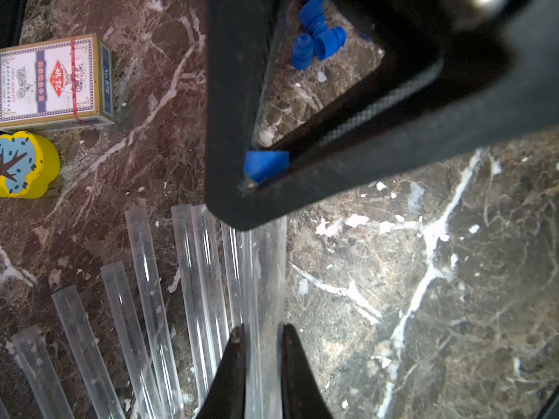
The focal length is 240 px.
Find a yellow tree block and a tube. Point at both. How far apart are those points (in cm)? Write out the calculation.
Yellow tree block: at (23, 169), depth ~ 18.3 cm
Tube: at (137, 215), depth ~ 18.5 cm
Difference across the image ~ 9.4 cm
Depth difference = 18.5 - 18.3 = 0.2 cm
Straight-line distance = sqrt(difference across the image**2 + depth difference**2) = sqrt(9.4**2 + 0.2**2) = 9.4 cm
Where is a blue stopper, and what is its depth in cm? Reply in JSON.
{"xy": [330, 39], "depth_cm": 16.2}
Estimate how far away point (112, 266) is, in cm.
18.6
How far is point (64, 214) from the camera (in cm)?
19.4
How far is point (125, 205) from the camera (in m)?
0.188
